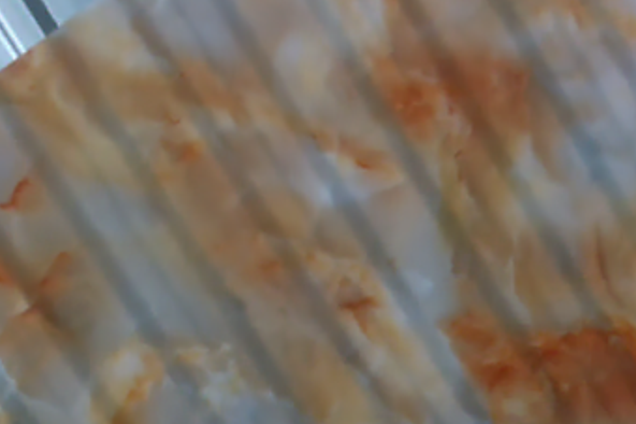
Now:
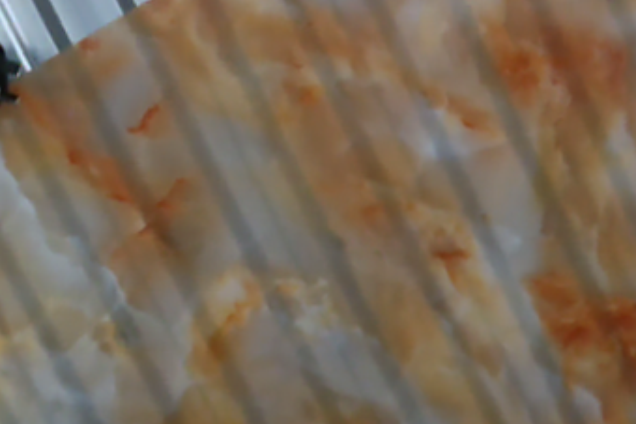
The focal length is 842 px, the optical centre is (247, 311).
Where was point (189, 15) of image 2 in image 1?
[51, 79]
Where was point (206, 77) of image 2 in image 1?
[77, 143]
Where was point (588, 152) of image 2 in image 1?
[495, 181]
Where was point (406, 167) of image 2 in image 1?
[302, 216]
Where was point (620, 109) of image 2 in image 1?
[524, 133]
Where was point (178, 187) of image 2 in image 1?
[60, 262]
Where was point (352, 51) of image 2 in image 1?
[231, 99]
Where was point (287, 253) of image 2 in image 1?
[184, 320]
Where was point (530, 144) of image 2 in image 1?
[432, 179]
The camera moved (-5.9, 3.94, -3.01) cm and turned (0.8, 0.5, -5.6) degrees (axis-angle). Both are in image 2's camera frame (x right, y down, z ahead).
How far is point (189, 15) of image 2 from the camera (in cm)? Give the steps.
In image 1: (51, 79)
Lens distortion: small
Without the rotation = (51, 79) rotated by (-0.8, -0.5, 5.6) degrees = (67, 73)
Disparity in x = 67 - 189 = -122 px
Pixels from centre = 67 - 247 = -180 px
Depth = (focal length * move right - pixels from centre * move ahead) / disparity = (842 * (-5.9) - (-180) * (-3.01)) / (-122) = (-4967.8 - 541.8) / (-122) = -5509.6 / (-122) = 45.2 cm
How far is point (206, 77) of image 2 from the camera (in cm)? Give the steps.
In image 1: (77, 143)
Lens distortion: small
Without the rotation = (77, 143) rotated by (-0.8, -0.5, 5.6) degrees = (86, 139)
Disparity in x = 86 - 206 = -120 px
Pixels from centre = 86 - 247 = -161 px
Depth = (focal length * move right - pixels from centre * move ahead) / disparity = (842 * (-5.9) - (-161) * (-3.01)) / (-120) = (-4967.8 - 484.61) / (-120) = -5452.41 / (-120) = 45.4 cm
